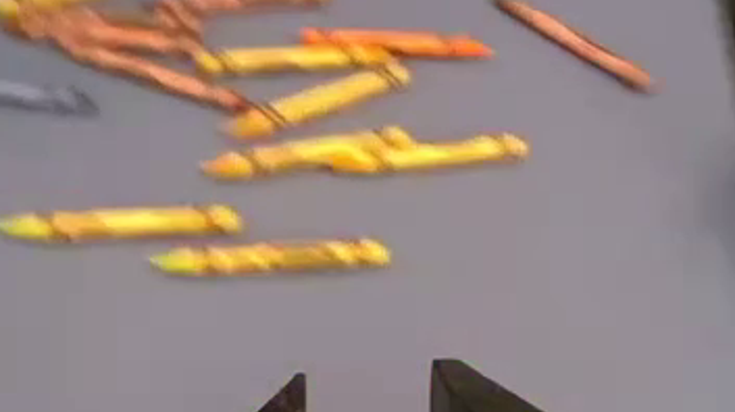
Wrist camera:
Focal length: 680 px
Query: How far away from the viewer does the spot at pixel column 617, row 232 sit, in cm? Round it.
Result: 32 cm
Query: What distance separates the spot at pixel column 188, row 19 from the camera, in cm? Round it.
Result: 32 cm
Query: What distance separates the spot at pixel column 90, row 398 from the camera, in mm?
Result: 225 mm
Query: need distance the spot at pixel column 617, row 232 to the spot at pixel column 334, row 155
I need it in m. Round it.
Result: 0.13 m
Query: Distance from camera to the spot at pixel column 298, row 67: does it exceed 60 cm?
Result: No
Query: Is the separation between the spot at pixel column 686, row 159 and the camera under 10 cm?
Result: No
